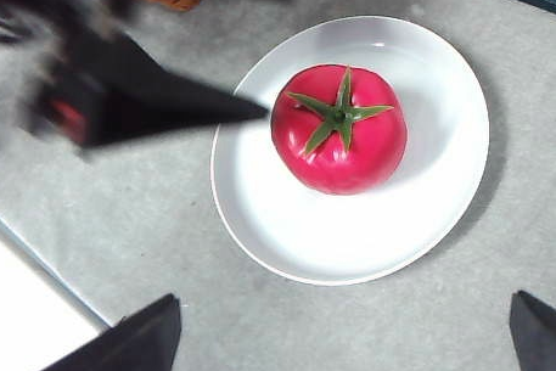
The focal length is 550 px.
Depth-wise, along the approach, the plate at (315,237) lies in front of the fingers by eight inches.
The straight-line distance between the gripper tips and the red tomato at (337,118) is seven inches.
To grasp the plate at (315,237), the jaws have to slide left.
